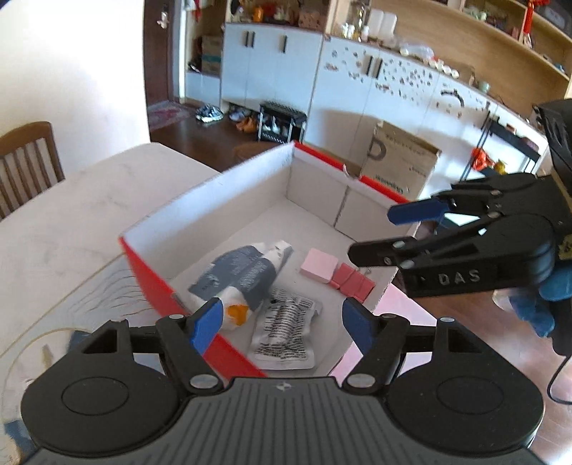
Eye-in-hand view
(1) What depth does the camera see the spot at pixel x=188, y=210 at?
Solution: 28.1 centimeters
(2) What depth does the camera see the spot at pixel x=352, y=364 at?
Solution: 27.6 centimeters
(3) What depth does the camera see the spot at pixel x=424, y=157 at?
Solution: 141.6 centimeters
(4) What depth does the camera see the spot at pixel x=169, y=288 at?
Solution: 19.4 centimeters
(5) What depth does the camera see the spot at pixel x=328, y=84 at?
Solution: 168.6 centimeters
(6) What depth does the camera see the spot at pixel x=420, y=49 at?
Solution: 125.6 centimeters
